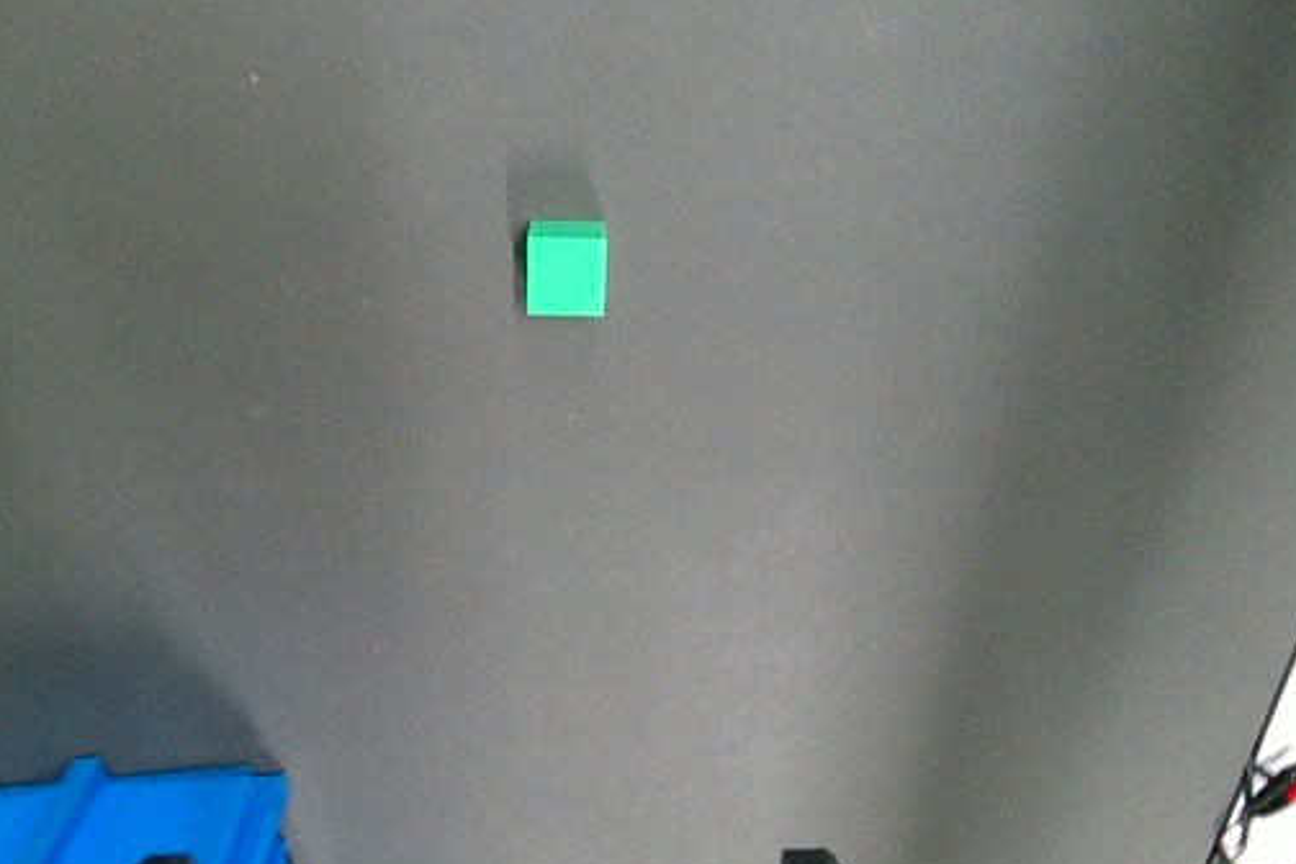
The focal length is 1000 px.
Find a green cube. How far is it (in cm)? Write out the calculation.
Pixel: (561, 248)
Opposite edges: (565, 222), (565, 315)
Apparent size = 315 - 222 = 93 px
True size ~ 4.1 cm
Distance = focal length * true size / apparent size = 1000 * 4.1 / 93 = 44.1 cm
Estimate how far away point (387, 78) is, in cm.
43.2
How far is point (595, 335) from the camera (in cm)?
48.9
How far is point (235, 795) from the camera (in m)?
0.609
